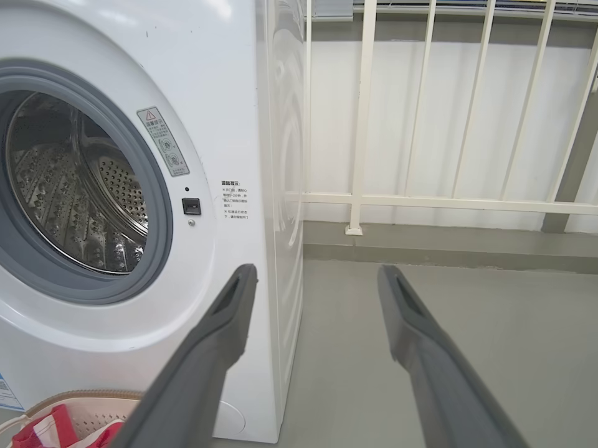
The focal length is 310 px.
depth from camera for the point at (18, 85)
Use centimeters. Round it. 37 centimeters
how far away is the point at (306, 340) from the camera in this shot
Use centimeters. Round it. 82 centimeters
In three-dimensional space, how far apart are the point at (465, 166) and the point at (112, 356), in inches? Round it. 53 inches
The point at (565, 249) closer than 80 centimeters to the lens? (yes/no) No
